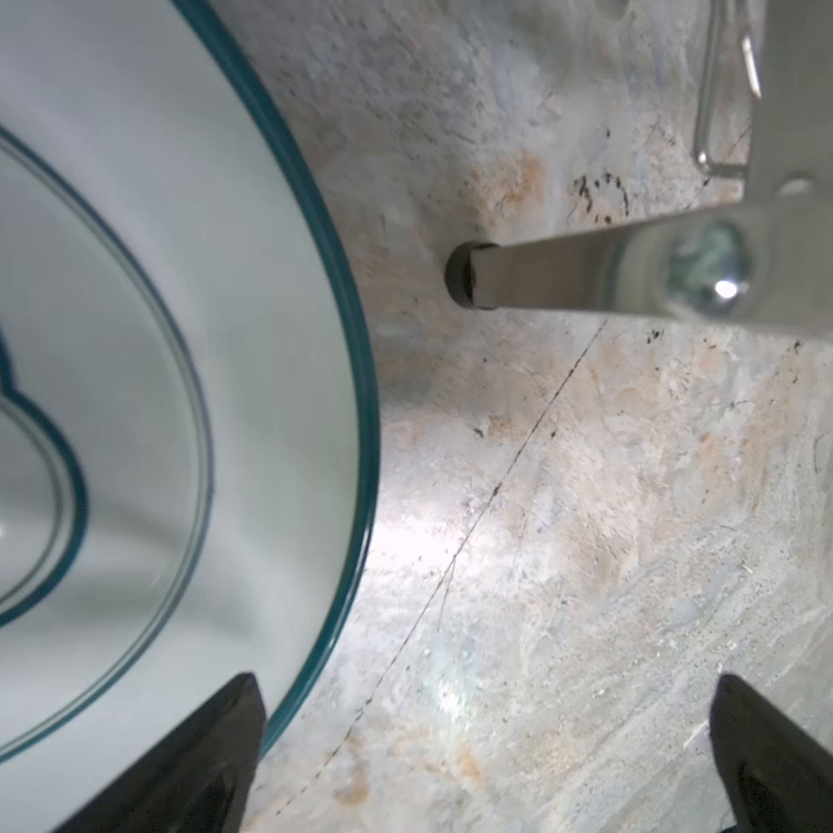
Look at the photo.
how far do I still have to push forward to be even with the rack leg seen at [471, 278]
roughly 5.6 cm
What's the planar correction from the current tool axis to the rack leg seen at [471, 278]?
left by 0.2 cm; up by 6.7 cm
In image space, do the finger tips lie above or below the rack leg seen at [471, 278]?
below
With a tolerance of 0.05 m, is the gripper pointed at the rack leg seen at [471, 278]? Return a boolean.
false
